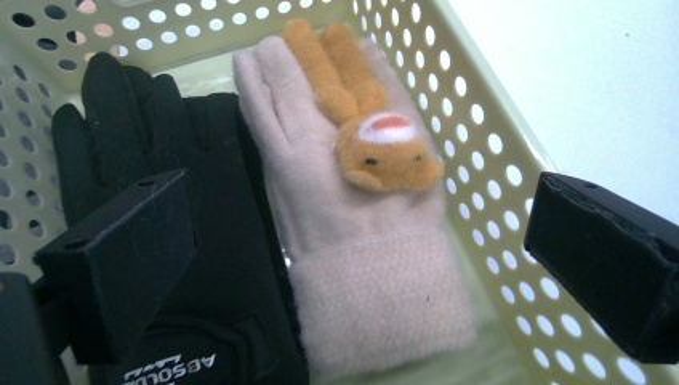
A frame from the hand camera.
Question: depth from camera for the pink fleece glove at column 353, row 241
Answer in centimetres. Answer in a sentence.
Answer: The camera sees the pink fleece glove at column 353, row 241 at a depth of 14.9 centimeters.

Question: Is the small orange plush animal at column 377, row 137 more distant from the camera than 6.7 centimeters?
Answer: Yes

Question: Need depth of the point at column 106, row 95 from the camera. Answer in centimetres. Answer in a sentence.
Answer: The camera depth at the point at column 106, row 95 is 18.5 centimeters.

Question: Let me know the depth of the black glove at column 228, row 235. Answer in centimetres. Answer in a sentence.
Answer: The camera depth at the black glove at column 228, row 235 is 15.7 centimeters.

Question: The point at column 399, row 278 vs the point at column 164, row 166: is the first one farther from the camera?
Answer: No

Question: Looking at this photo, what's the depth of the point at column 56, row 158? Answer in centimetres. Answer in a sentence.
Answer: Relative to the camera, the point at column 56, row 158 sits at a depth of 18.0 centimeters.

